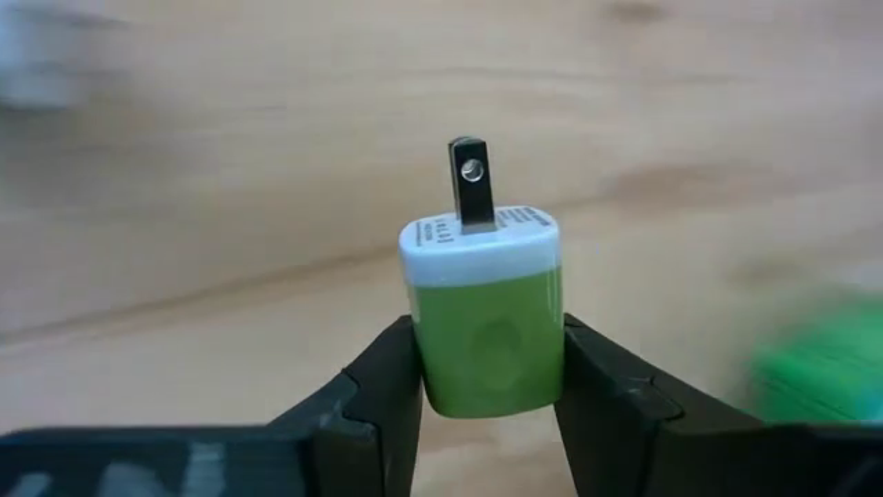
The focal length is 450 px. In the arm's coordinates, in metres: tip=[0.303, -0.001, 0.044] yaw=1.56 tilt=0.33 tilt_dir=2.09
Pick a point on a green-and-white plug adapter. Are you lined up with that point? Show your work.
Green-and-white plug adapter: pixel (486, 316)
Where the gripper would land: (486, 331)
Gap right in the picture ~ -0.011 m
Gap up in the picture ~ 0.015 m
Picture right, in the arm's axes = (cos(yaw), sin(yaw)) = (cos(1.56), sin(1.56)) = (0.011, 1.000)
Picture up, in the arm's axes = (-sin(yaw), cos(yaw)) = (-1.000, 0.011)
Move = gap right * picture right + gap up * picture up = -0.011 * (0.011, 1.000) + 0.015 * (-1.000, 0.011) = (-0.015, -0.011) m
New position = tip + move = (0.303, -0.001) + (-0.015, -0.011) = (0.288, -0.012) m
Distance to move = sqrt((-0.015)**2 + (-0.011)**2) = 0.019 m
Lined up (within 0.02 m)? 0.019 < 0.02, so yes
